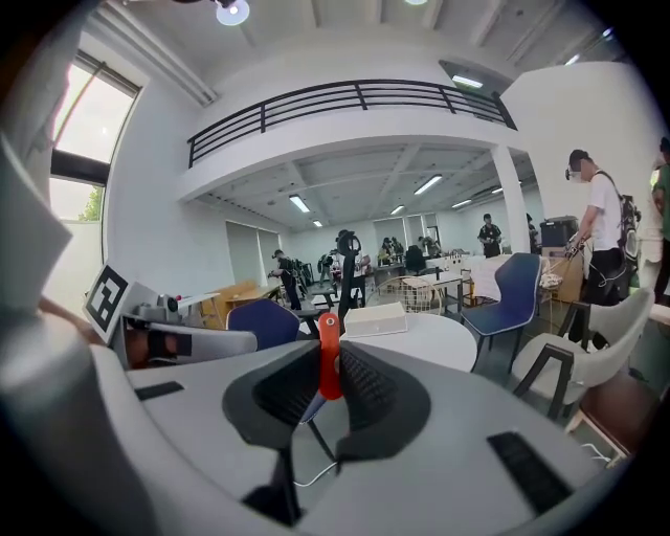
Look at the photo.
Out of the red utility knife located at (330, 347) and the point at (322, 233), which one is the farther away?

the point at (322, 233)

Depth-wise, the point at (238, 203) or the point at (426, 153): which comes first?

the point at (426, 153)

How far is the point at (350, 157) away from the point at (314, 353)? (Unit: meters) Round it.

3.0m

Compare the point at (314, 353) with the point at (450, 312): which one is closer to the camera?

the point at (314, 353)

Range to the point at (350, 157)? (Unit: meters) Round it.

2.4m

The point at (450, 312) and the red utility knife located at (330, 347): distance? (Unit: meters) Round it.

2.6m

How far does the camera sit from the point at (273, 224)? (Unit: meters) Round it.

4.9m

